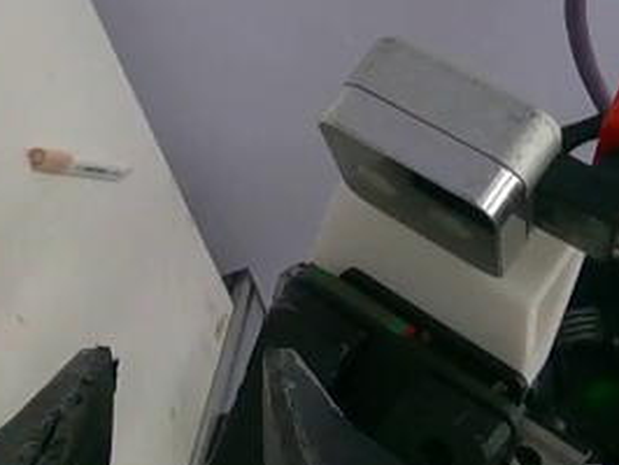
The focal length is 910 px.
depth margin point (226,317) over point (489,87) ... 58.5 centimetres
lens-to-point (487,294) distance ... 19.8 centimetres
estimated 3D distance, point (489,87) to point (387,447) ... 7.5 centimetres
